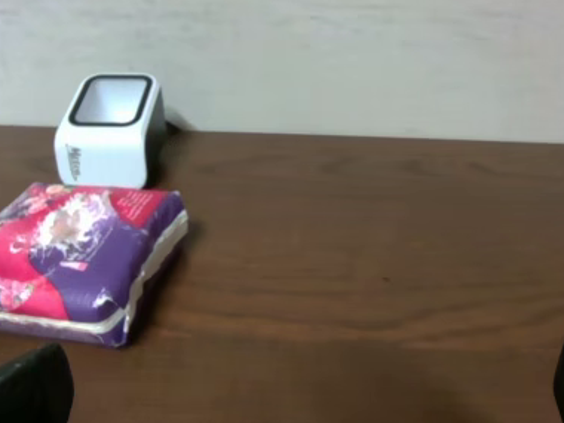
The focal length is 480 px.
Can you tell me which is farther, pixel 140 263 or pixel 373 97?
pixel 373 97

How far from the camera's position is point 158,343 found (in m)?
0.32

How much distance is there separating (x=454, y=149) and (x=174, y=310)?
1.245 ft

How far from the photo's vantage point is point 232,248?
1.320ft

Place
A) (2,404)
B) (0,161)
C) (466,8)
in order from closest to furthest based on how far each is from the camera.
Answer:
(2,404) < (466,8) < (0,161)

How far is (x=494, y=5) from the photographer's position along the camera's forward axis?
19.51 inches

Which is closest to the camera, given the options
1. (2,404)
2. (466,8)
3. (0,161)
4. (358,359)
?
(2,404)

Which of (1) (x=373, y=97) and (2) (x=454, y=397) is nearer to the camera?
(2) (x=454, y=397)

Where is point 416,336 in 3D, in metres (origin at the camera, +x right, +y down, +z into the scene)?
(0.089, 0.082, 0.313)

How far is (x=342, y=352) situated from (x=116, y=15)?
17.94 inches

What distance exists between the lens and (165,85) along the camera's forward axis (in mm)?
589

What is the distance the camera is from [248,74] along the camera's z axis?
56.9 cm

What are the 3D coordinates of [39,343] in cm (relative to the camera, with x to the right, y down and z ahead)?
(-15.8, 8.6, 32.2)

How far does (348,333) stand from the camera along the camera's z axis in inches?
12.53

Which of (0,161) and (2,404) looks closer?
(2,404)

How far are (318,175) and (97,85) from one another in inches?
9.74

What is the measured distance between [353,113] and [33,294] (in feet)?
1.34

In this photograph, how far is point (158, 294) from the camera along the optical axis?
357 mm

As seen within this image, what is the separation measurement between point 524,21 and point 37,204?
501 millimetres

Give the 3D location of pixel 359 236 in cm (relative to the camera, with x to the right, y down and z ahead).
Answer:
(6.8, 2.2, 41.1)

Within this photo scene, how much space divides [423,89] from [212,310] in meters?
0.37

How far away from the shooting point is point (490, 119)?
0.56 m

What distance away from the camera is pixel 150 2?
1.765 ft
